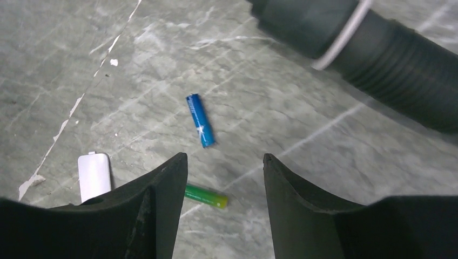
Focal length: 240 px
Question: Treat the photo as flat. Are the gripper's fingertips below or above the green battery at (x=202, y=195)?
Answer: above

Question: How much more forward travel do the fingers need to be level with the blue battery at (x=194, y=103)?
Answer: 5.2 cm

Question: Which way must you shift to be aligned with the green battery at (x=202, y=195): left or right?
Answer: left

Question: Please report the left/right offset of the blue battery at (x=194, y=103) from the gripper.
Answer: 2.5 cm left

